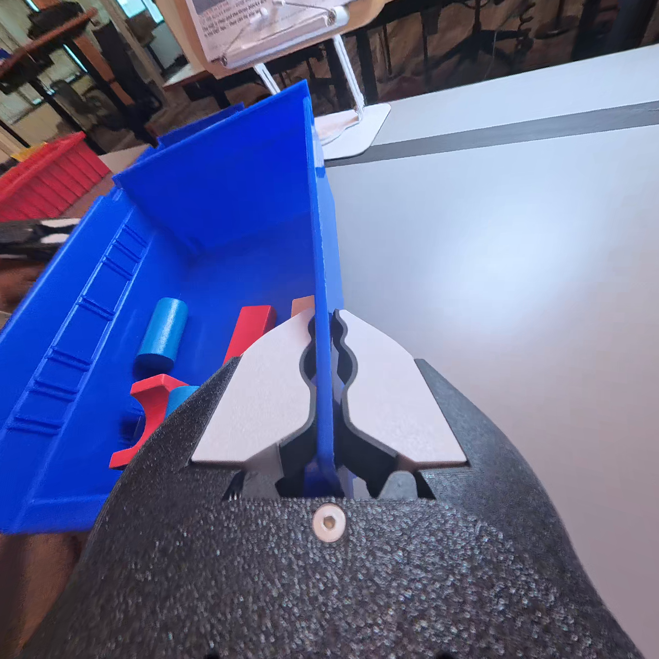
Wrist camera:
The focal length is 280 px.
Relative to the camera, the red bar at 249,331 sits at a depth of 22 cm.
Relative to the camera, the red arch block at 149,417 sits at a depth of 20 cm.
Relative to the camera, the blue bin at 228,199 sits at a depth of 30 cm.
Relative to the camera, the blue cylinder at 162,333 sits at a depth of 24 cm.
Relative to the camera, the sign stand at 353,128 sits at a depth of 51 cm.
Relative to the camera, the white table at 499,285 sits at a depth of 25 cm.
